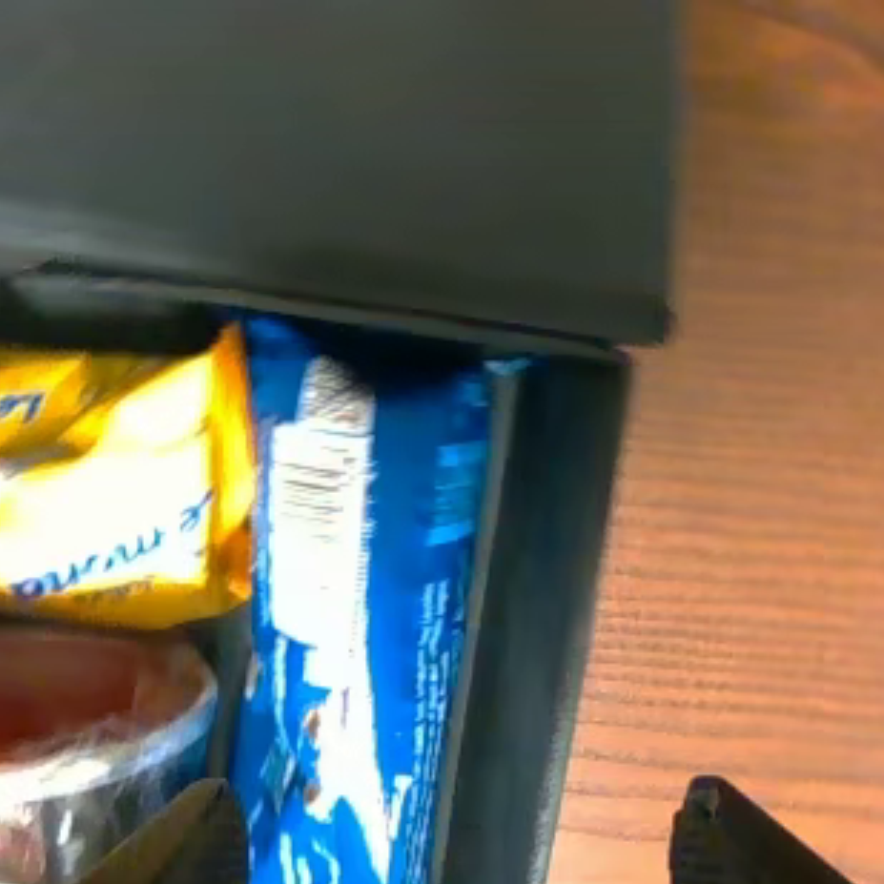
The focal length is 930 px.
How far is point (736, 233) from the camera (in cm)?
19.6
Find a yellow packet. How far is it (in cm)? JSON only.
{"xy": [67, 459], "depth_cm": 14.8}
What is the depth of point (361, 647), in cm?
15.8
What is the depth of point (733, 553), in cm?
21.0
